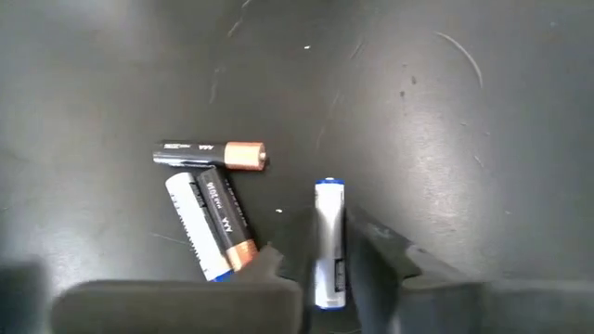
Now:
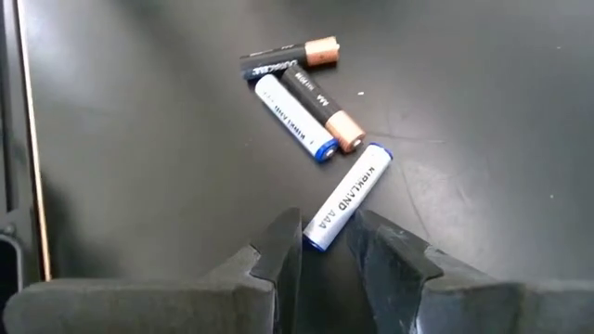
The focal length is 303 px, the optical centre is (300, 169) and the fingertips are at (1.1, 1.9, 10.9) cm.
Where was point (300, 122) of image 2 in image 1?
[199, 246]
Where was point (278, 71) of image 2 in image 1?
[195, 169]
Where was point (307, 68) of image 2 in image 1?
[227, 170]
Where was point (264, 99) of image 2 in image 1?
[172, 201]
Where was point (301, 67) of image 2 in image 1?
[218, 172]
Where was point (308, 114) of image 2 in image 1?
[211, 233]
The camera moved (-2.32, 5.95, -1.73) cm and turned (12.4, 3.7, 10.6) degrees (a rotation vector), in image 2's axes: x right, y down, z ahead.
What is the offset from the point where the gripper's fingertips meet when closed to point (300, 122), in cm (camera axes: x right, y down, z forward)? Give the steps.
Match in image 1: (199, 246)
Lens distortion: small
With the camera's turn undone = (199, 246) rotated by (-12.4, -3.7, -10.6) degrees = (191, 346)
Shift in y = 346 - 122 = 224 px
Pixels from centre = 346 - 169 = 177 px
Depth = (focal length · move down - pixels from centre · move ahead) / shift = (303 · 5.95 - 177 · (-1.73)) / 224 = (1802.85 - (-306.21)) / 224 = 2109.06 / 224 = 9.4 cm
Right of the camera = (x - centre x) · depth / focal length = (300 - 300) · 9.4 / 303 = 0.0 cm
Down from the camera = (y - centre y) · depth / focal length = (122 - 169) · 9.4 / 303 = -1.5 cm
From the fingertips = (right, down, depth) - fingertips = (0.0, -1.5, 9.4) - (1.1, 1.9, 10.9) = (-1.1, -3.4, -1.5) cm
Between the fingers? no
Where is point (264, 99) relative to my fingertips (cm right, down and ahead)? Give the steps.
Match in image 1: (172, 201)
Lens distortion: small
With the camera's turn undone = (172, 201) rotated by (-12.4, -3.7, -10.6) degrees = (155, 299)
Shift in y = 299 - 99 = 200 px
Pixels from centre = 299 - 169 = 130 px
Depth = (focal length · move down - pixels from centre · move ahead) / shift = (303 · 5.95 - 130 · (-1.73)) / 200 = (1802.85 - (-224.9)) / 200 = 2027.75 / 200 = 10.1 cm
Right of the camera = (x - centre x) · depth / focal length = (264 - 300) · 10.1 / 303 = -1.2 cm
Down from the camera = (y - centre y) · depth / focal length = (99 - 169) · 10.1 / 303 = -2.3 cm
From the fingertips = (right, down, depth) - fingertips = (-1.2, -2.3, 10.1) - (1.1, 1.9, 10.9) = (-2.3, -4.2, -0.8) cm
Between the fingers? no
